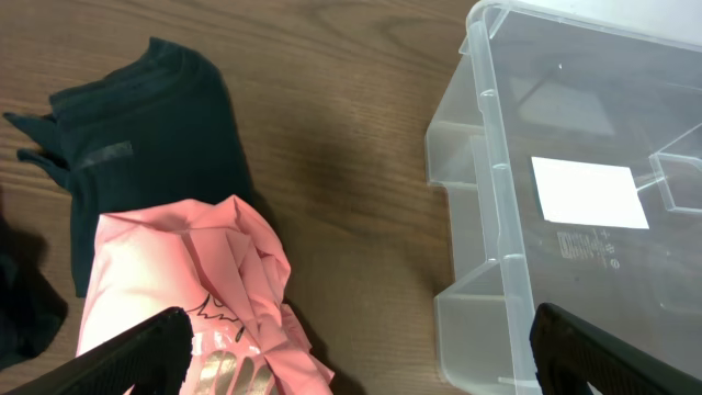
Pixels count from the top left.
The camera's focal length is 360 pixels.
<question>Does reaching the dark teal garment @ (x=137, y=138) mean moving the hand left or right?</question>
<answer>left</answer>
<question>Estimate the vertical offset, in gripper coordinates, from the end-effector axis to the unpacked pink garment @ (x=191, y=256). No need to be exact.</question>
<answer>5 cm down</answer>
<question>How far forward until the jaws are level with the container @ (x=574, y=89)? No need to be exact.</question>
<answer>26 cm</answer>
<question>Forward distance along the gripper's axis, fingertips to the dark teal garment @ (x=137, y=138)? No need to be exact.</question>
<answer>19 cm</answer>
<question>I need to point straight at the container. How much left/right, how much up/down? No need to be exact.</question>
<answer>20 cm right; 2 cm up</answer>
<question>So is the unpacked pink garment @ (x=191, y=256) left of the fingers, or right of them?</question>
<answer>left</answer>
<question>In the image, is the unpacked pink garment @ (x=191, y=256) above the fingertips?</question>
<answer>yes</answer>
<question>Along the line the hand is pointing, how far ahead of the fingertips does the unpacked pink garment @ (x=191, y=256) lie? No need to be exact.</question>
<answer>10 cm</answer>
